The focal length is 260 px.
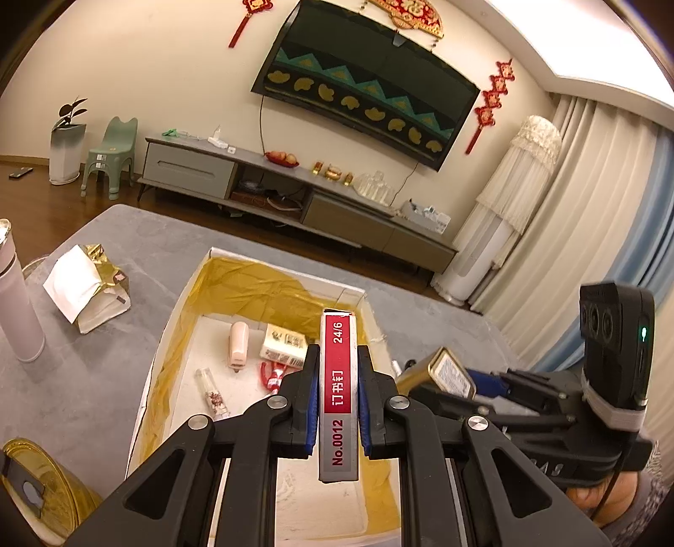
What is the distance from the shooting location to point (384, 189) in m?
1.69

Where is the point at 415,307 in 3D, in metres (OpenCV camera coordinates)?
(0.211, 0.060, 0.675)

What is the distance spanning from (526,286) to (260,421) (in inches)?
86.15

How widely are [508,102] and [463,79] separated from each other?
1.994 ft

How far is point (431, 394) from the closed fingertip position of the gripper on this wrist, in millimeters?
65

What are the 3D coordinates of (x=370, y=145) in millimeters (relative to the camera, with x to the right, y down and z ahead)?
(239, -989, 1638)

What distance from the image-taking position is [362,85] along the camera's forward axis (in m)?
1.28

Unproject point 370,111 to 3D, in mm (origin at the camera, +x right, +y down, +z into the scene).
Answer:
(221, -1124, 1394)

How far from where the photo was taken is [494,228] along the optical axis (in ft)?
5.50

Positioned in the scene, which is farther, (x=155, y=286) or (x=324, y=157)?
(x=324, y=157)

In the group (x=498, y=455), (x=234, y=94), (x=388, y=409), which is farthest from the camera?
(x=234, y=94)

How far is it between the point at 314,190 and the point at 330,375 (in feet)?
4.90

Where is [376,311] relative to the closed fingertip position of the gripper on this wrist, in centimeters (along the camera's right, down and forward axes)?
(9.0, 2.4, 44.8)

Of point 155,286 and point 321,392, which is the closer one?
point 321,392

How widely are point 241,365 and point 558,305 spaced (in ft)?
6.57

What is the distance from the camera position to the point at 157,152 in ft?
3.65

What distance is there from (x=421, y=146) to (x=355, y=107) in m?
0.54

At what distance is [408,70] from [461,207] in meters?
1.25

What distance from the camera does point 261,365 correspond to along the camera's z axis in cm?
32.6

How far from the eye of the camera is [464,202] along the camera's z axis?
198.5 cm

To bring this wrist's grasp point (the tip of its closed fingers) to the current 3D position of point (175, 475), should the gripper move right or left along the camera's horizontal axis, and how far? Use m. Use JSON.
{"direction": "left", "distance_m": 0.045}

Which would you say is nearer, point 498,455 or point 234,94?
point 498,455

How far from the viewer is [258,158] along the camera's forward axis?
4.639 feet

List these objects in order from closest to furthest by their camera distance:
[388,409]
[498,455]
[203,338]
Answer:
1. [498,455]
2. [388,409]
3. [203,338]

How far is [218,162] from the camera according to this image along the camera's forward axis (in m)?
1.25

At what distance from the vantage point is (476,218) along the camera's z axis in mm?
1772

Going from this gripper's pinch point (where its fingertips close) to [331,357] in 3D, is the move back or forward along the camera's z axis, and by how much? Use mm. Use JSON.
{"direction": "back", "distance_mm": 32}
